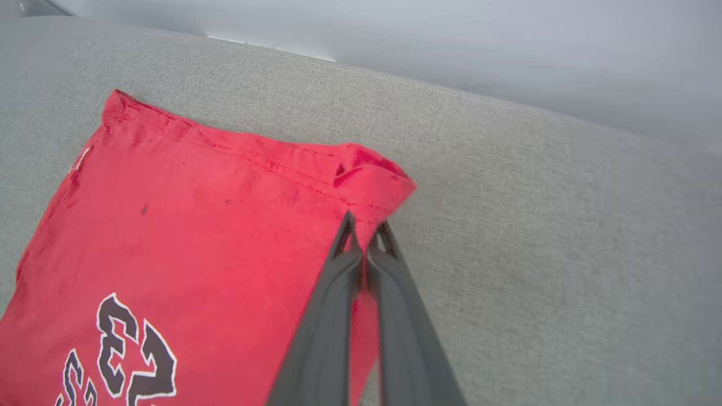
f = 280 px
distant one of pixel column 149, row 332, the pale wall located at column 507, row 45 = pale wall located at column 507, row 45
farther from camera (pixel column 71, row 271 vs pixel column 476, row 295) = pixel column 71, row 271
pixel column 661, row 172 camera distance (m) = 0.22
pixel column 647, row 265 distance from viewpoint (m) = 0.20
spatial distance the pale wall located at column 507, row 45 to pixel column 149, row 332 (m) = 0.46
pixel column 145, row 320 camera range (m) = 0.21
